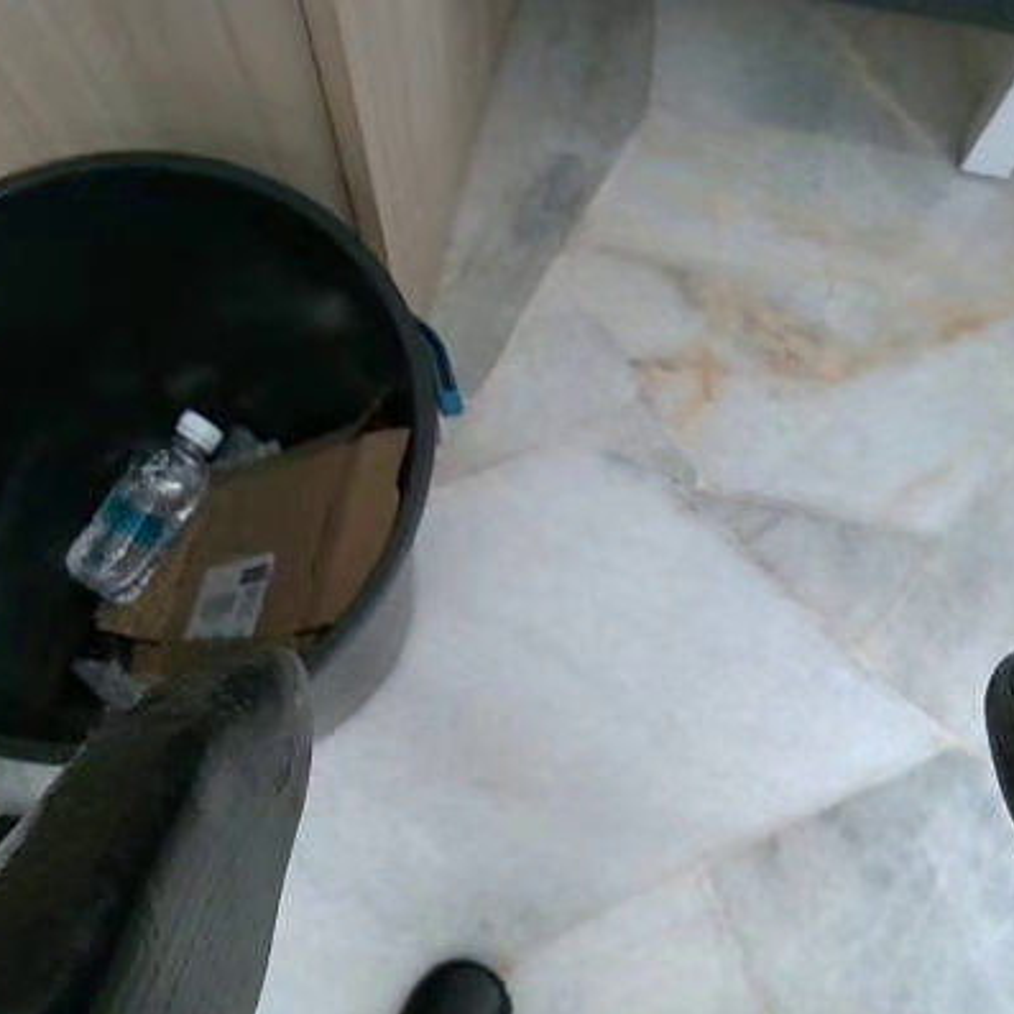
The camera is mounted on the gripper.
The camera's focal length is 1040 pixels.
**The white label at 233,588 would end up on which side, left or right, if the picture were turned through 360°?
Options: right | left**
left

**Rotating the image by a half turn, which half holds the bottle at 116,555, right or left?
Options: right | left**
right

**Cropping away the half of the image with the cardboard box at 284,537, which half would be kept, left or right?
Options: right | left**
right

